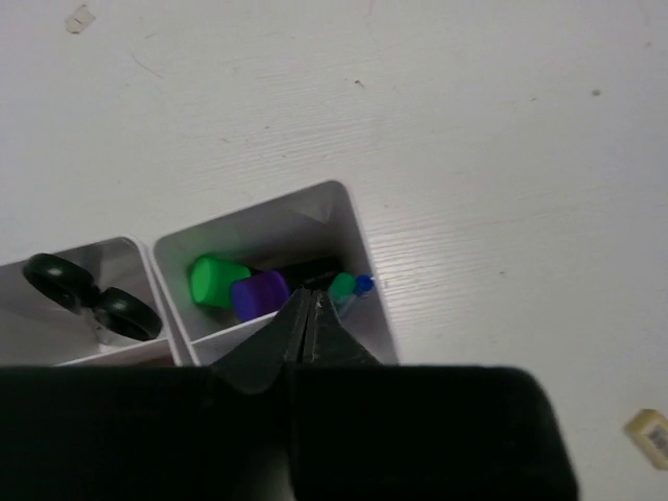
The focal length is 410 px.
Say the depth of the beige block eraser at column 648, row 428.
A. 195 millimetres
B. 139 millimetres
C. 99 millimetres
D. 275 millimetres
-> D. 275 millimetres
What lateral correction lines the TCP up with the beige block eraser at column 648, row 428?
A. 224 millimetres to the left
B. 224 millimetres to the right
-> B. 224 millimetres to the right
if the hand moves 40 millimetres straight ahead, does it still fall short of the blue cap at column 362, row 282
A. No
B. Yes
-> A. No
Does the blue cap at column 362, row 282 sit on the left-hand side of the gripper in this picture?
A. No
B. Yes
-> A. No
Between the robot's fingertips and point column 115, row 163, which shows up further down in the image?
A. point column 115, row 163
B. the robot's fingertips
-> B. the robot's fingertips
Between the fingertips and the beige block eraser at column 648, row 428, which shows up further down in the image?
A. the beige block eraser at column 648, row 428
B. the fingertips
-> A. the beige block eraser at column 648, row 428
